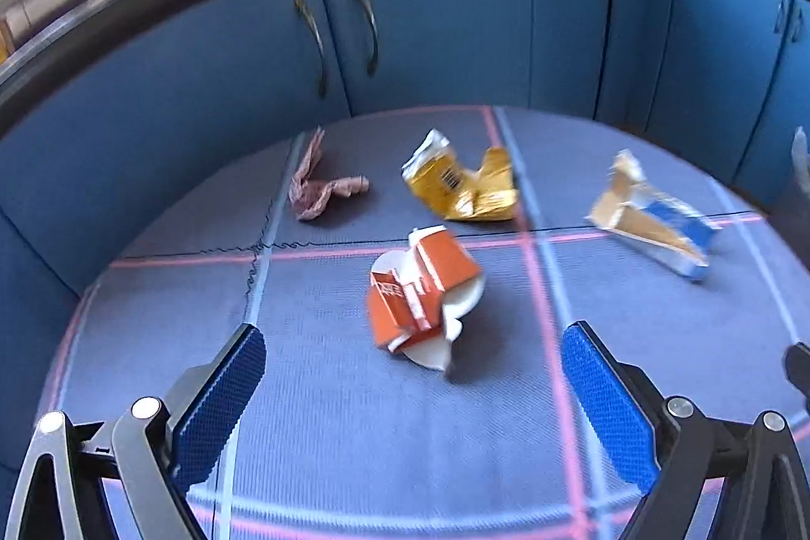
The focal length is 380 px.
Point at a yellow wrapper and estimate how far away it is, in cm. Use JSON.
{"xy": [460, 186], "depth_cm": 23.8}
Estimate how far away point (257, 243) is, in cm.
24.5
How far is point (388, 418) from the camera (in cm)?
16.2
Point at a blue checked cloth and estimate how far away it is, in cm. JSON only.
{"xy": [352, 450], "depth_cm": 15.3}
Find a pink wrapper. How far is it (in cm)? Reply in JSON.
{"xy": [321, 186], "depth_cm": 25.1}
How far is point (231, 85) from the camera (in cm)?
30.7
